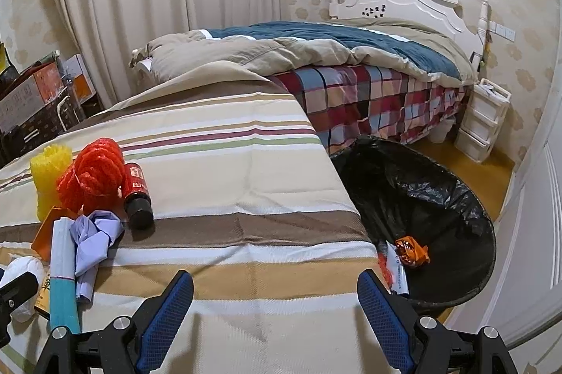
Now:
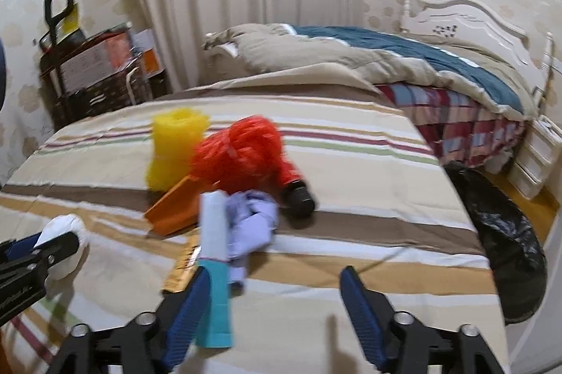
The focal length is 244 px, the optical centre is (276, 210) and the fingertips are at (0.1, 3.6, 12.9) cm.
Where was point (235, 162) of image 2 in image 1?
[80, 187]
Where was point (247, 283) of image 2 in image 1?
[94, 297]
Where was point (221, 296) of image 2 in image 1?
[71, 310]
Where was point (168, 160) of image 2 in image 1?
[45, 194]
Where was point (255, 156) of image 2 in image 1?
[91, 178]
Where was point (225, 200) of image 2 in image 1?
[69, 225]
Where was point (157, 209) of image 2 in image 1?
[38, 240]
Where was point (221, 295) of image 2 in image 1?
[70, 309]
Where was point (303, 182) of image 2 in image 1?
[140, 194]
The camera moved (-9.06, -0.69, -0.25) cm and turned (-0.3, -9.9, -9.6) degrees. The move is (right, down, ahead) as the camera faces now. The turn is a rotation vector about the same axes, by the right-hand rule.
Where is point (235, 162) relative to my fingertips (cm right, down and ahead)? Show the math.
Same point in image 1: (80, 187)
Lens distortion: too large to triangulate
Depth ≈ 16.6 cm
Right of the camera = (x − centre x) × depth / focal length = (235 − 276) × 16.6 / 244 = -2.8 cm
Down from the camera = (y − centre y) × depth / focal length = (162 − 210) × 16.6 / 244 = -3.3 cm
From the fingertips = (right, down, depth) − fingertips = (-2.8, -3.3, 16.6) − (0.1, 3.6, 12.9) = (-2.9, -6.9, 3.7) cm
If I closed now, would that point be between the fingertips? no
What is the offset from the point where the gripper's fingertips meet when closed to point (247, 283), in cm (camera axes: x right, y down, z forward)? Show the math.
Same point in image 1: (94, 297)
Lens distortion: too large to triangulate
Depth ≈ 14.6 cm
Right of the camera ≈ -1.8 cm
Down from the camera ≈ 4.6 cm
From the fingertips = (right, down, depth) − fingertips = (-1.8, 4.6, 14.6) − (0.1, 3.6, 12.9) = (-1.9, 1.0, 1.7) cm
If I closed now, would that point be between the fingertips? maybe
